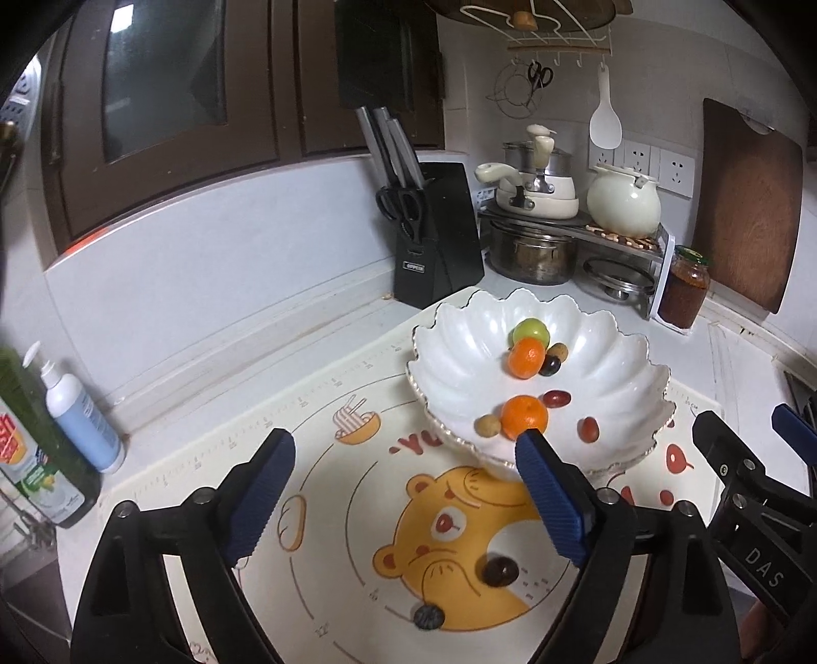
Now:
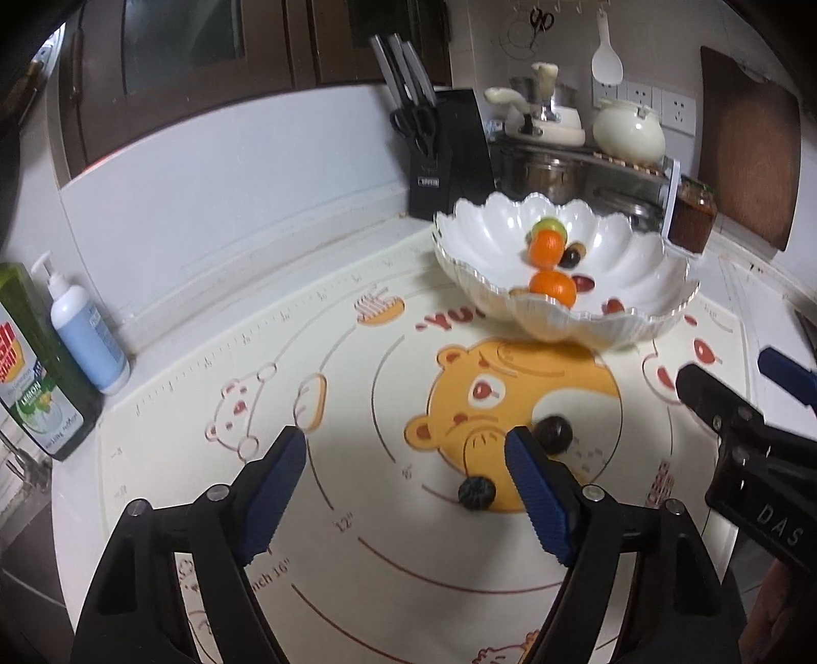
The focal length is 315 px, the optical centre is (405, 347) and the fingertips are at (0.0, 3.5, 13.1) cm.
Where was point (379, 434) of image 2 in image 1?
[351, 559]
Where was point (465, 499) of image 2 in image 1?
[419, 624]
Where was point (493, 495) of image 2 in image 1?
[442, 622]
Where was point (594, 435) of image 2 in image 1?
[541, 567]
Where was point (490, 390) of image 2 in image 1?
[452, 523]
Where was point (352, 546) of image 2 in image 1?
[329, 647]
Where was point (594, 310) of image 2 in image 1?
[567, 432]
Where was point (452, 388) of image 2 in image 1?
[418, 520]
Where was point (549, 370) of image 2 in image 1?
[511, 502]
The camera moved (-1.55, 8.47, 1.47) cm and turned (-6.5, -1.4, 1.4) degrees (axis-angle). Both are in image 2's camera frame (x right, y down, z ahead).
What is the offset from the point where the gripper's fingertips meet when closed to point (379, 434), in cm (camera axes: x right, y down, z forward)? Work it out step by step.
Match in image 1: (351, 559)
Lens distortion: too large to triangulate
Depth by eye ≈ 20.7 cm
Right of the camera ≈ -1.8 cm
Down from the camera ≈ 5.9 cm
Offset = (right, down, depth) − fingertips = (-1.8, 5.9, 20.7) − (0.0, 3.5, 13.1) = (-1.8, 2.4, 7.6) cm
Between the fingers? no
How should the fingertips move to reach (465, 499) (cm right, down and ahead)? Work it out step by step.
Match in image 1: (419, 624)
Lens distortion: too large to triangulate
Depth by eye ≈ 15.6 cm
Right of the camera ≈ 3.3 cm
Down from the camera ≈ 8.4 cm
Offset = (right, down, depth) − fingertips = (3.3, 8.4, 15.6) − (0.0, 3.5, 13.1) = (3.3, 4.9, 2.5) cm
Between the fingers? no
